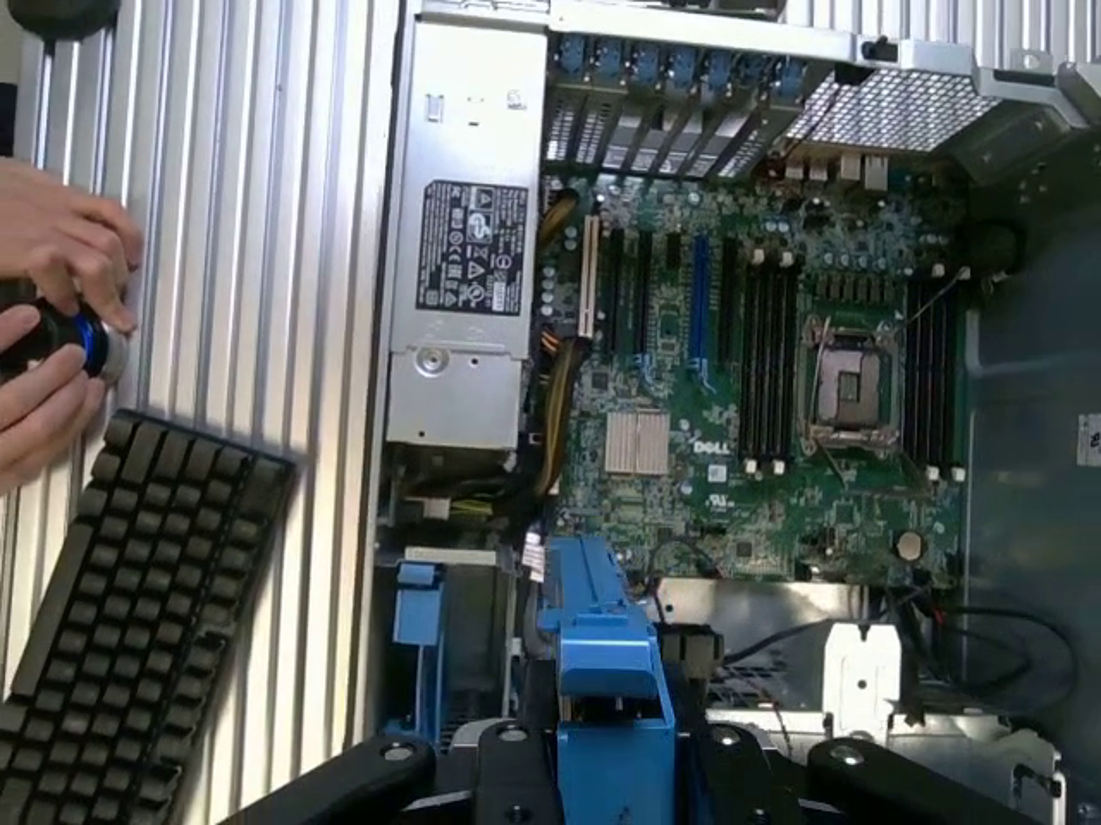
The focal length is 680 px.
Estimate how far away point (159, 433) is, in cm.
44.0
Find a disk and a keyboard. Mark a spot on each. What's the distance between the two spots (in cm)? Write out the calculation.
Disk: pixel (601, 660), depth ≈ 11.0 cm
Keyboard: pixel (129, 621), depth ≈ 43.7 cm
Offset across the image ≈ 29.7 cm
Depth offset = 43.7 - 11.0 = 32.7 cm
Straight-line distance = √(offset across the image² + depth offset²) = √(29.7² + 32.7²) = 44.2 cm
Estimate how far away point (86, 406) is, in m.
0.444
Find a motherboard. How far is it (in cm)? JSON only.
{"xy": [775, 377], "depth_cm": 48.8}
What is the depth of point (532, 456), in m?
0.402
